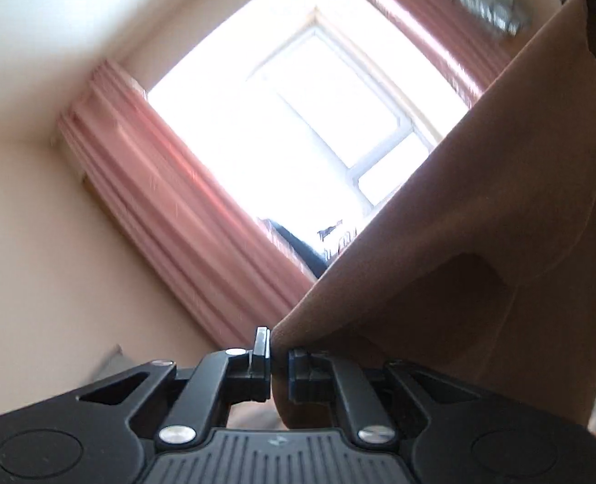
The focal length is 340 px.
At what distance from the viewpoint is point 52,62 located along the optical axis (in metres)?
1.510

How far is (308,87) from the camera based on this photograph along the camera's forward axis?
2.661 m

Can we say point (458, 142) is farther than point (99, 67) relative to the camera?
No

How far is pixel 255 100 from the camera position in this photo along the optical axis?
2.668m

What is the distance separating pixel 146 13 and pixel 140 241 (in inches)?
63.48

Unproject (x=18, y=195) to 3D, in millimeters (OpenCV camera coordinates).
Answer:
(-1577, -286, 1463)

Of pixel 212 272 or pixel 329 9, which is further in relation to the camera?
pixel 329 9

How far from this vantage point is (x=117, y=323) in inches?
59.49

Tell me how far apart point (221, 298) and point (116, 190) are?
38.39 inches

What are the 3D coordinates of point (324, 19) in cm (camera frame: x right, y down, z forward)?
(25.6, -191.6, 250.1)

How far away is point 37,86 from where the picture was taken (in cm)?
154.6

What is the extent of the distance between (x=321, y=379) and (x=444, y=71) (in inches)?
89.40

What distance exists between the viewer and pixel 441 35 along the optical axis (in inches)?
68.00

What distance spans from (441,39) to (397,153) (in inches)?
43.18

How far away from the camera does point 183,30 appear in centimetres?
208.7

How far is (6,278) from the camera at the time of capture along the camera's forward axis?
1080mm

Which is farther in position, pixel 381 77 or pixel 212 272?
pixel 381 77

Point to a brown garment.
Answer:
(489,237)
